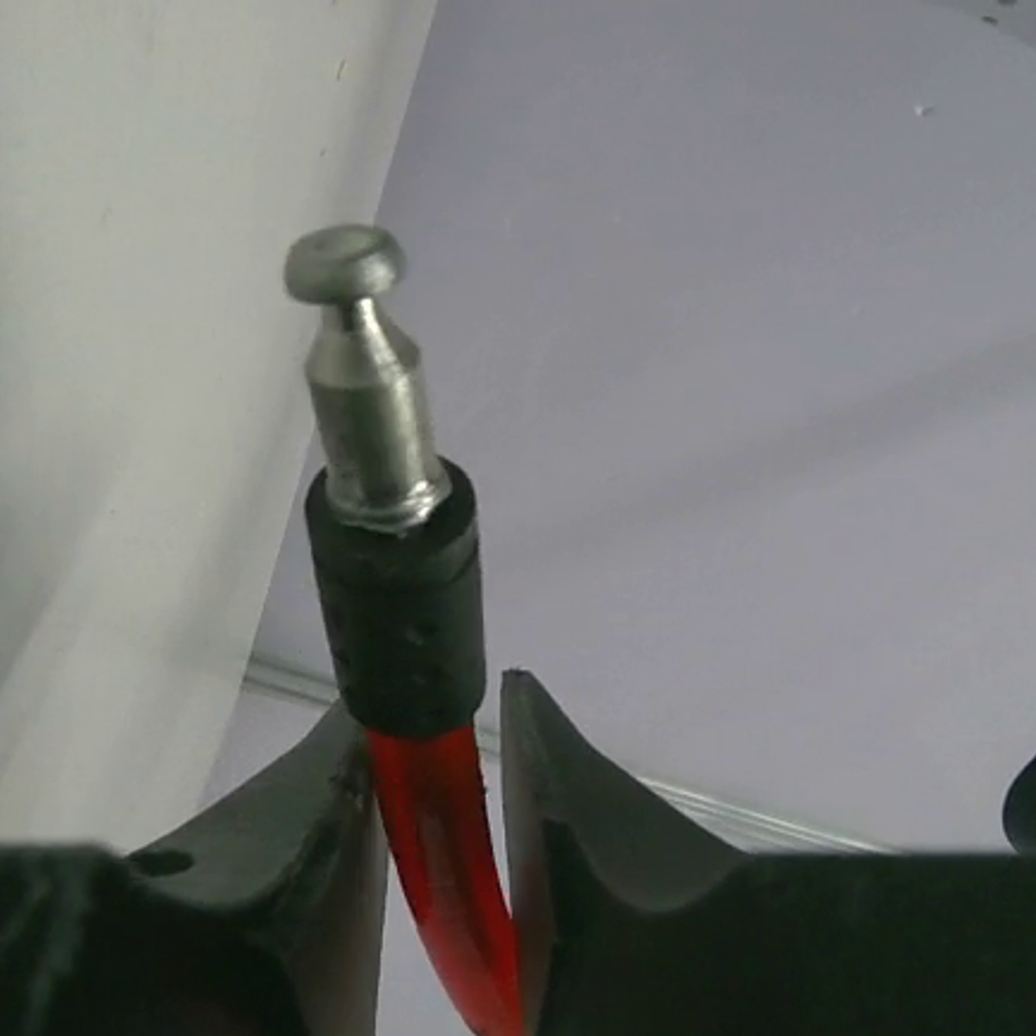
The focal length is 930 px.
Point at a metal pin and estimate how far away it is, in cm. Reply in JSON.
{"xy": [388, 484], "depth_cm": 8.0}
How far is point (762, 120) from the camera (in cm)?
60.4
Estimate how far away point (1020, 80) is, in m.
0.57
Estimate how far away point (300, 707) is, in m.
0.93
